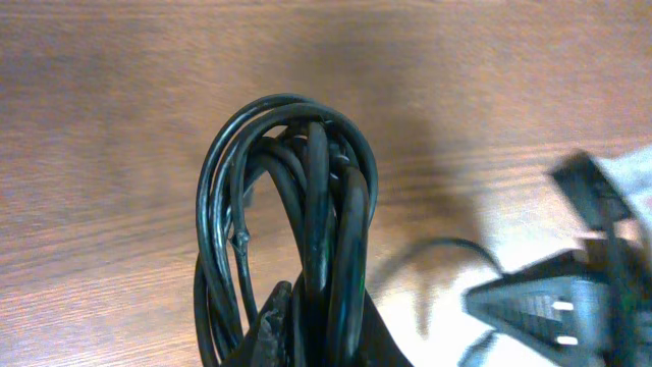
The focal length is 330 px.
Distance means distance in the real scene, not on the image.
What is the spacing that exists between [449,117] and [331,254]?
0.772 feet

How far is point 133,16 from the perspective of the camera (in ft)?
0.76

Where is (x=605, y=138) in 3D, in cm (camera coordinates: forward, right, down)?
(32.6, 27.8, -4.6)

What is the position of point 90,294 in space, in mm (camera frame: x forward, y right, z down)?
(217, -157, 73)

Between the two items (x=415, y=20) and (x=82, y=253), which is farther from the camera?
(x=415, y=20)

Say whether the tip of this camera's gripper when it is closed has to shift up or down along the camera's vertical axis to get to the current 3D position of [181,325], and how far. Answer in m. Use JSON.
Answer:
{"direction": "down", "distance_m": 0.065}

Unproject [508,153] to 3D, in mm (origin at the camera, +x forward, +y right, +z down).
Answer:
(298, 165, -28)

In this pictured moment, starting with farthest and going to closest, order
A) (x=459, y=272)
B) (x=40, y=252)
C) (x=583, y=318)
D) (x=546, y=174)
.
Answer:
(x=546, y=174) → (x=459, y=272) → (x=40, y=252) → (x=583, y=318)

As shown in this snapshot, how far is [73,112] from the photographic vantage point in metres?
0.22

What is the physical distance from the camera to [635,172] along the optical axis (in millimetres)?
329

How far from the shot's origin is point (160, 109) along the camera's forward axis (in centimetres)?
23.3

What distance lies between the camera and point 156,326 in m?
0.23

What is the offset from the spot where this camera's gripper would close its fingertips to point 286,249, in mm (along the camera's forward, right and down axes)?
(153, -29, 15)

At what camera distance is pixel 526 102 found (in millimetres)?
306

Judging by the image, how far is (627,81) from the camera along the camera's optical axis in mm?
337

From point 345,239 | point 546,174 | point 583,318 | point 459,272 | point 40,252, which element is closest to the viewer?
point 345,239

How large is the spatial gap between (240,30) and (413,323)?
267 mm

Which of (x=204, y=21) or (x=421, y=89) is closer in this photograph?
(x=204, y=21)

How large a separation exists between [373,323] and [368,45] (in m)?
0.25

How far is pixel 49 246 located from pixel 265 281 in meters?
0.14

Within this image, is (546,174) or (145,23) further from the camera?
(546,174)

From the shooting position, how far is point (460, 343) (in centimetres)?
27.7

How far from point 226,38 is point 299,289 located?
0.22 metres

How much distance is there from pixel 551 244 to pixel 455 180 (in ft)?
0.38

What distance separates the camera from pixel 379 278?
0.864ft

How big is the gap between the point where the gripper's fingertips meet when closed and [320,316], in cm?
1.1

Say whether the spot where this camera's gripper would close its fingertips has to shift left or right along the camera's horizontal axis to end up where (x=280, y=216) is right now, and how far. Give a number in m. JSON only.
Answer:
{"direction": "left", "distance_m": 0.034}
